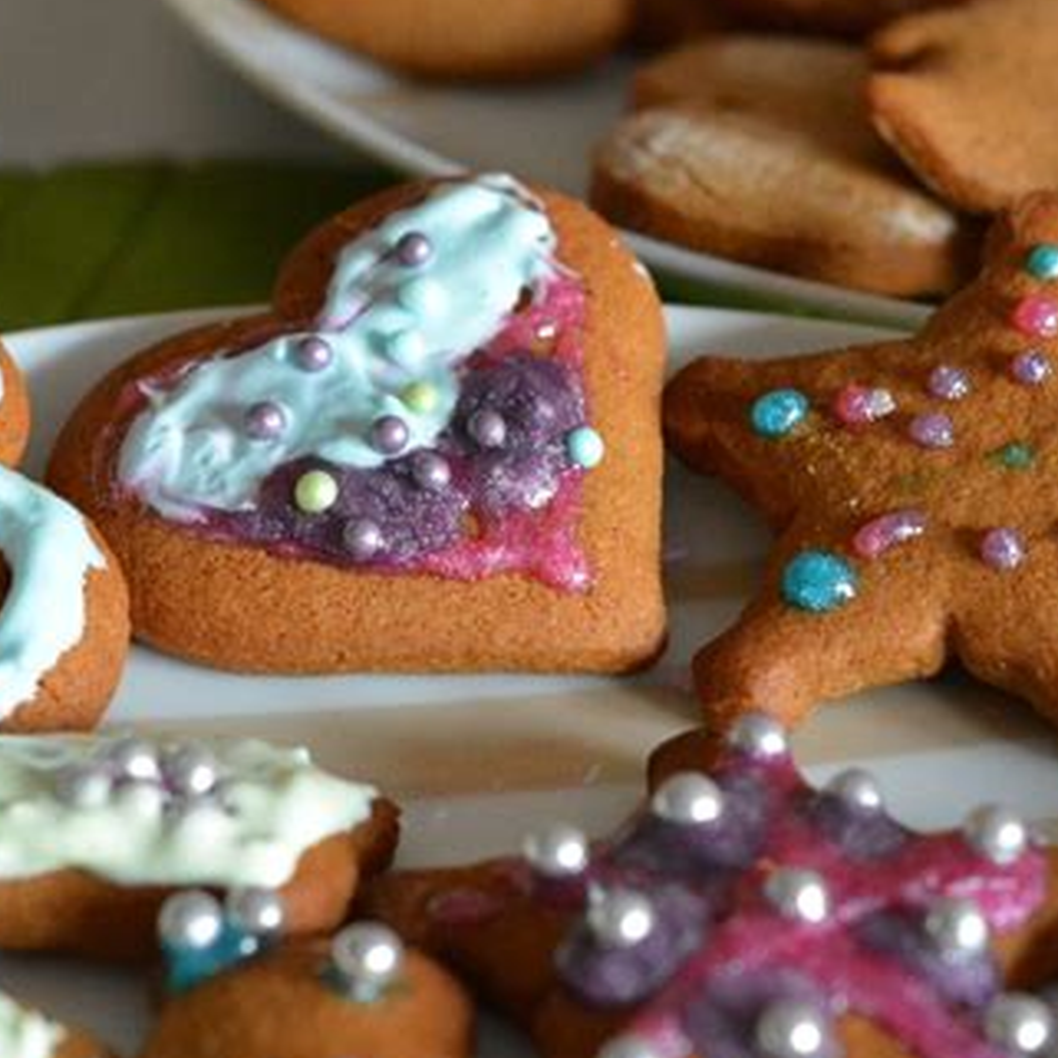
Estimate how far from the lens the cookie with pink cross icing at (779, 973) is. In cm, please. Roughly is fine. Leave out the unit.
34
